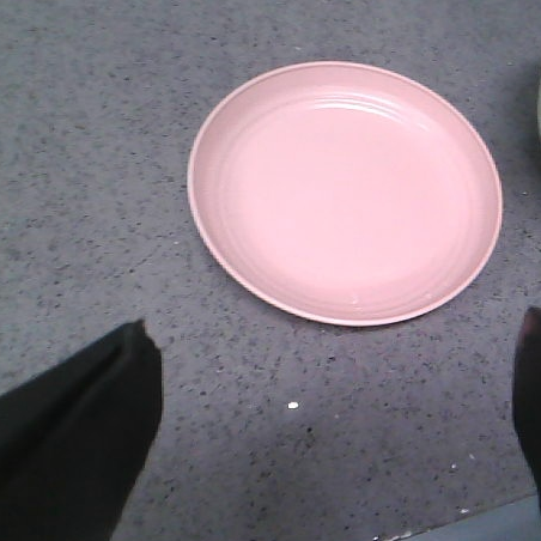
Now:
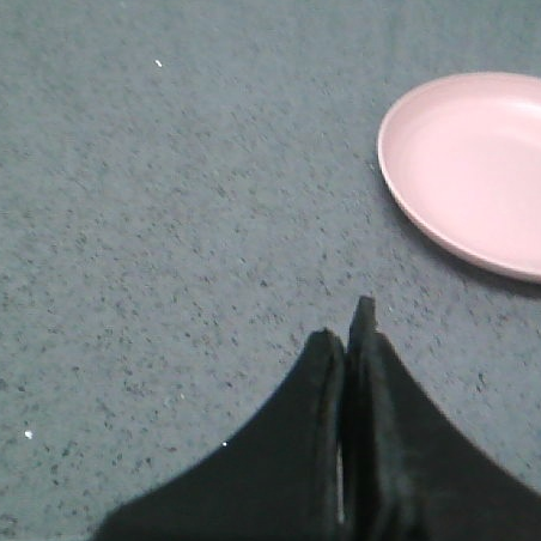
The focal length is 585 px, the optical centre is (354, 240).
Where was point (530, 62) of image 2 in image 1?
[360, 21]
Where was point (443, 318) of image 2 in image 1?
[273, 371]
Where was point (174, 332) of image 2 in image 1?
out of view
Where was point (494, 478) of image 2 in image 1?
on the gripper
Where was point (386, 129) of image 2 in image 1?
[197, 155]
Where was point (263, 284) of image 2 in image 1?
hidden
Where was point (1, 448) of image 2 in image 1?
out of view
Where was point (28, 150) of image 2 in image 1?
out of view
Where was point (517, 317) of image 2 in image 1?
[345, 355]
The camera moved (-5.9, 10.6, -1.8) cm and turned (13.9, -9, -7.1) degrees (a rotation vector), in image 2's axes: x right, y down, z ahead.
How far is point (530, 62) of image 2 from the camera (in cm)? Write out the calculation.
Match in image 1: (360, 21)
Lens distortion: small
Without the rotation = (360, 21) rotated by (-13.9, 9, 7.1) degrees = (468, 178)
Disparity in y = 178 - 62 = 116 px
Pixels from centre = 178 - 240 = -62 px
Depth = (focal length * move down - pixels from centre * move ahead) / disparity = (585 * 10.6 - (-62) * (-1.8)) / 116 = (6201 - 111.6) / 116 = 6089.4 / 116 = 52.5 cm
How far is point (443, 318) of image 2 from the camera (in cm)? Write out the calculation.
Match in image 1: (273, 371)
Lens distortion: small
Without the rotation = (273, 371) rotated by (-13.9, 9, 7.1) degrees = (337, 523)
Disparity in y = 523 - 318 = 205 px
Pixels from centre = 523 - 240 = 283 px
Depth = (focal length * move down - pixels from centre * move ahead) / disparity = (585 * 10.6 - 283 * (-1.8)) / 205 = (6201 - (-509.4)) / 205 = 6710.4 / 205 = 32.7 cm
